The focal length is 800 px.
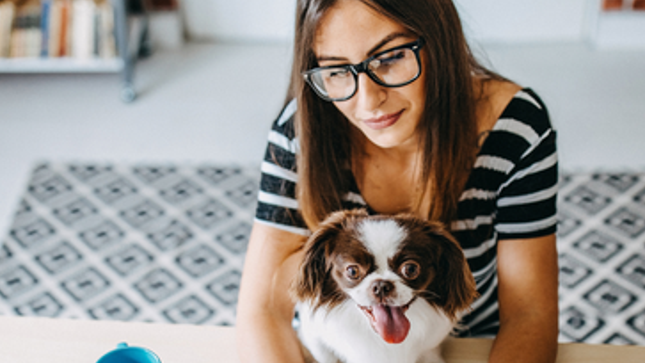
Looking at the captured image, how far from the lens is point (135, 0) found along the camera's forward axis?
3.36 m

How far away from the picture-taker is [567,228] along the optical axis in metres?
2.44

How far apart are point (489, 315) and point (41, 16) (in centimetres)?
230

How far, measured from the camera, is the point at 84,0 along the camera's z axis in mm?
2983

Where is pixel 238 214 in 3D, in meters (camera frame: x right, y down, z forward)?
(-0.27, 0.11, 2.54)

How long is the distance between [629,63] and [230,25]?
1635 mm

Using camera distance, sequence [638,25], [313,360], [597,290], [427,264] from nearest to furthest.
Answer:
1. [427,264]
2. [313,360]
3. [597,290]
4. [638,25]

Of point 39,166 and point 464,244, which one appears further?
point 39,166

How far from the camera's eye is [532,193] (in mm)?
1088

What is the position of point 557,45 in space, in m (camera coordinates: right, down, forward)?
(0.97, -0.56, 3.36)

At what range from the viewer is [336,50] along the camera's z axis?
96 centimetres

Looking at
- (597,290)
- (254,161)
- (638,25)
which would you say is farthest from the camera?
(638,25)

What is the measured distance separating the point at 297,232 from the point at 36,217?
170 cm

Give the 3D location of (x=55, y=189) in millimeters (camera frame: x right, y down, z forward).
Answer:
(-892, 28, 2681)

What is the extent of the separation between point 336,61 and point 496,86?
28 cm

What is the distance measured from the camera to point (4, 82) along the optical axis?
10.7ft

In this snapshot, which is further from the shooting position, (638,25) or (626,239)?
(638,25)

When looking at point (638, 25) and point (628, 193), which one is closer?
point (628, 193)

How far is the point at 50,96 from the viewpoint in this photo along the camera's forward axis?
3168 millimetres

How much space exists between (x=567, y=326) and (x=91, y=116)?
6.21 ft

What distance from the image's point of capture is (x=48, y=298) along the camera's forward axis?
2.26 metres

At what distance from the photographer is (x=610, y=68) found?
3.19 m

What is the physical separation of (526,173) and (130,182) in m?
1.87
